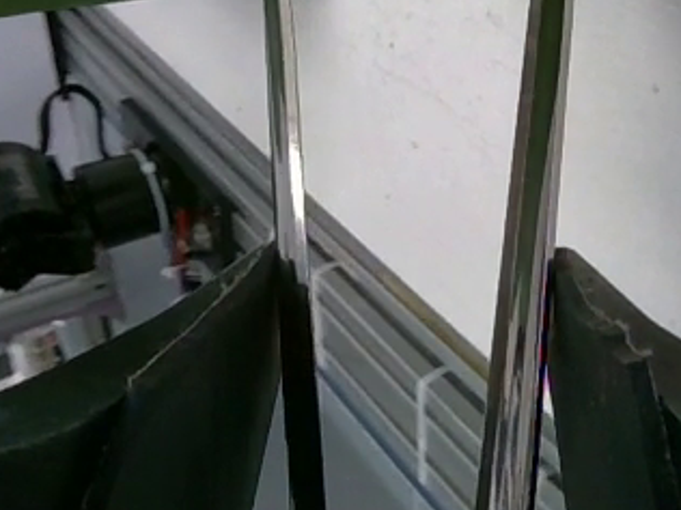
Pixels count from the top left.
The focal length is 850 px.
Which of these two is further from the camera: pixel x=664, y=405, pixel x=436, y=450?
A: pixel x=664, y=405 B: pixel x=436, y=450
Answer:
B
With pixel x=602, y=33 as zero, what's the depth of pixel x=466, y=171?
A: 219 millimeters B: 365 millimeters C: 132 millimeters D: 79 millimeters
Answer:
D
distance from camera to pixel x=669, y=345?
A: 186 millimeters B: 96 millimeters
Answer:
B
